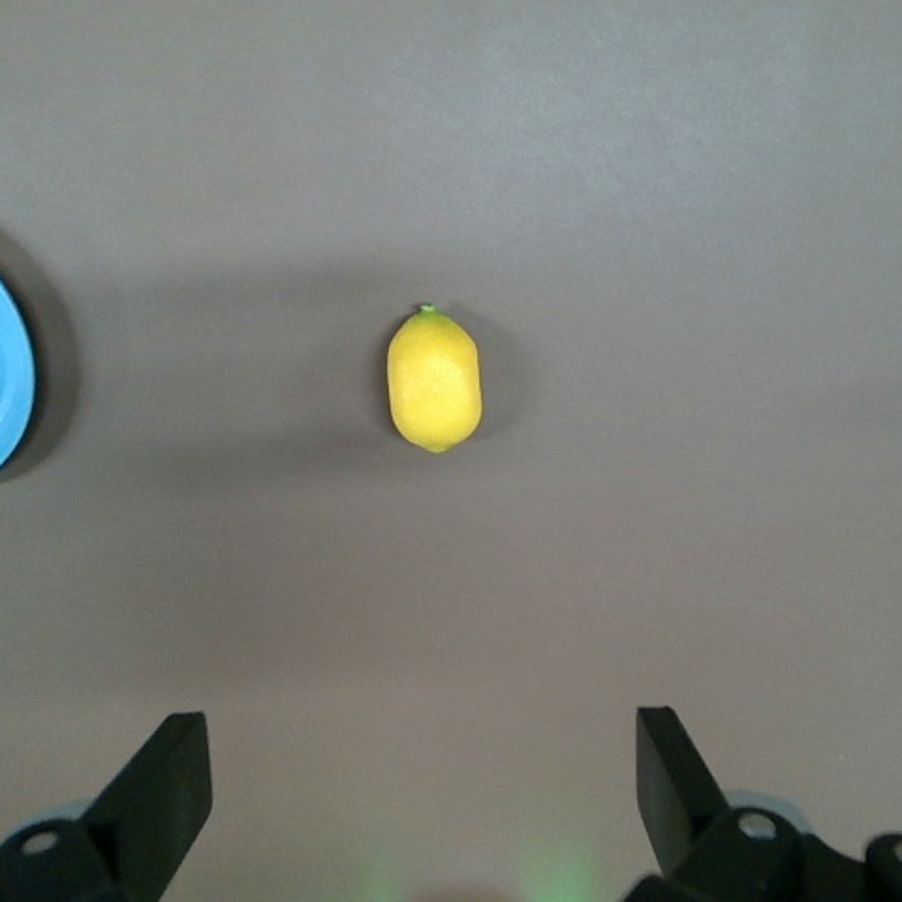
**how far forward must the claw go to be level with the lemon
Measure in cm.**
28.6

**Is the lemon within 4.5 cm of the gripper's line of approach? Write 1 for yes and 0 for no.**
0

